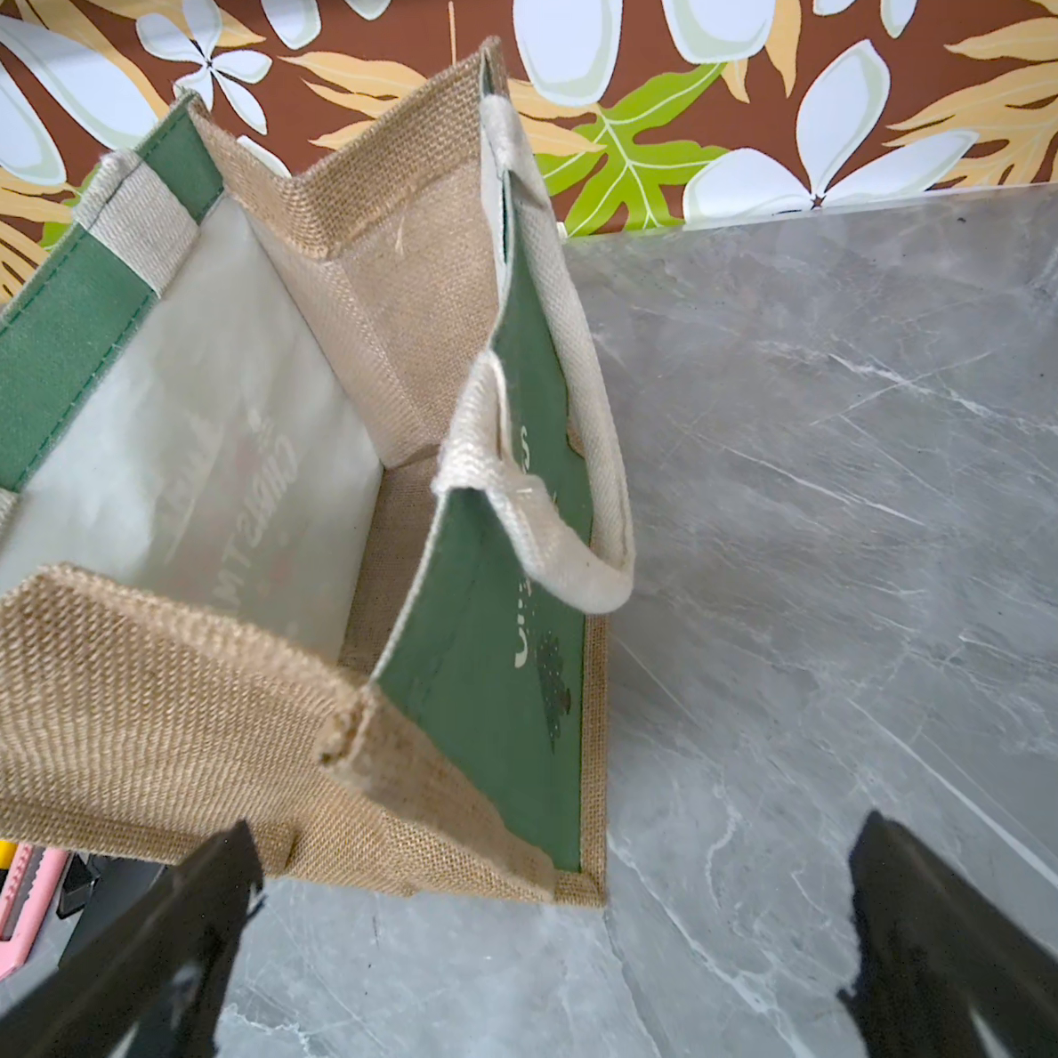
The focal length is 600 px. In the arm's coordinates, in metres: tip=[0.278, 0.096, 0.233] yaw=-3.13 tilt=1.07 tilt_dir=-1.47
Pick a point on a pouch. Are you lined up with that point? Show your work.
Pouch: pixel (106, 654)
Spot straight below the gripper: (624, 929)
Offset right in the image ≈ -0.095 m
Offset up in the image ≈ 0.038 m
Image right, in the arm's axes = (cos(yaw), sin(yaw)) = (cos(-3.13), sin(-3.13)) = (-1.000, -0.012)
Image up, in the arm's axes = (-sin(yaw), cos(yaw)) = (0.012, -1.000)
Move = offset right · image right + offset up · image up = -0.095 · (-1.000, -0.012) + 0.038 · (0.012, -1.000) = (0.095, -0.037) m
New position = tip + move = (0.278, 0.096) + (0.095, -0.037) = (0.373, 0.059) m
Distance to move = √(0.095² + (-0.037)²) = 0.102 m
Lined up (within 0.02 m)? 0.102 ≥ 0.02, so no
